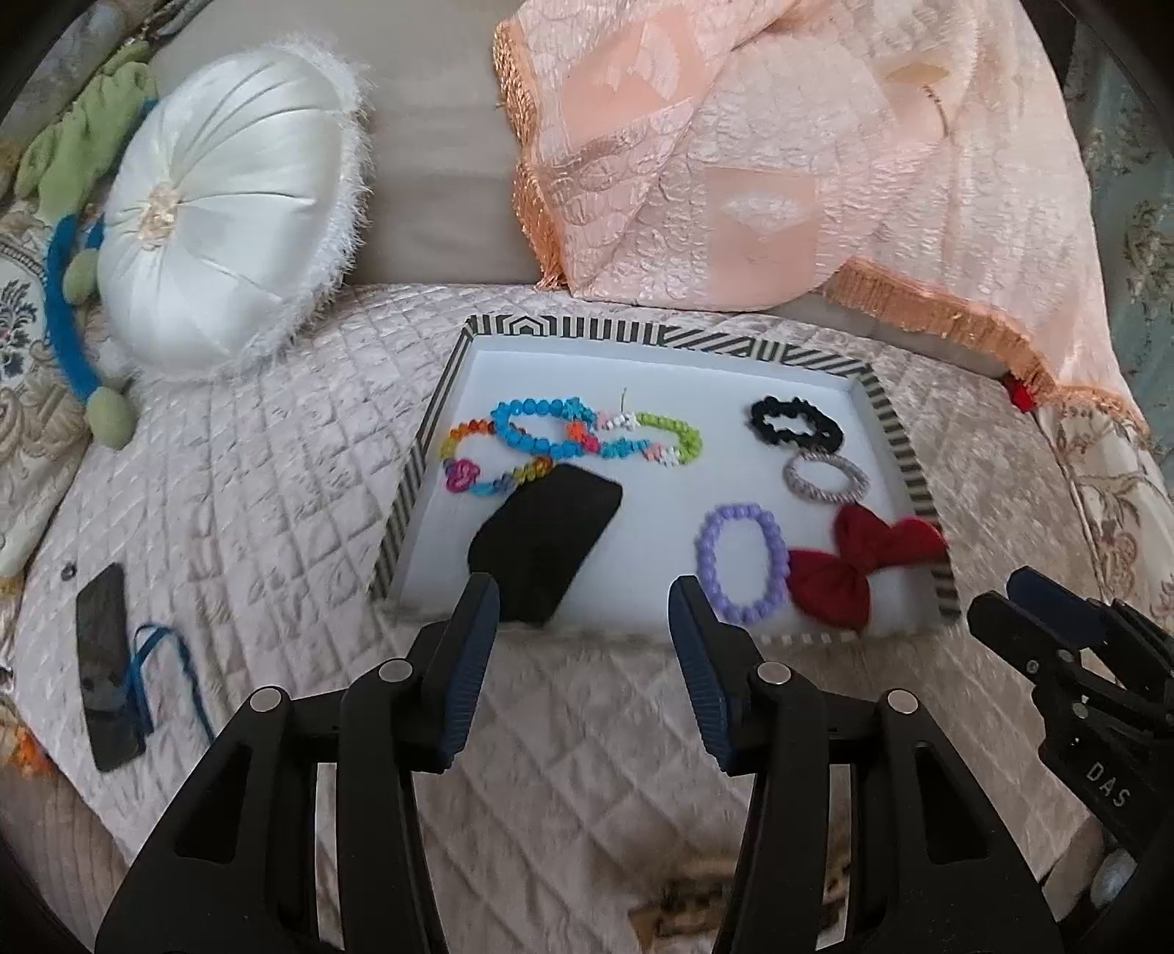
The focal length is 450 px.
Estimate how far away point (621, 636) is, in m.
0.223
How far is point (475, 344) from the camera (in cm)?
33.7
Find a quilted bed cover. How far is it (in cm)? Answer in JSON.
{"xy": [243, 513], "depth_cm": 25.6}
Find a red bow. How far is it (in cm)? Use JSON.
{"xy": [866, 566], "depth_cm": 22.5}
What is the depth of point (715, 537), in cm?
25.5
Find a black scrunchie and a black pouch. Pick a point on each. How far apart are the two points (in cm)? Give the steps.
Black scrunchie: pixel (793, 425), depth ≈ 31.3 cm
Black pouch: pixel (547, 544), depth ≈ 21.3 cm
Gap in the image plane ≈ 19.0 cm
Depth gap = 31.3 - 21.3 = 10.0 cm
Total distance = √(gap in the image plane² + depth gap²) = √(19.0² + 10.0²) = 21.5 cm
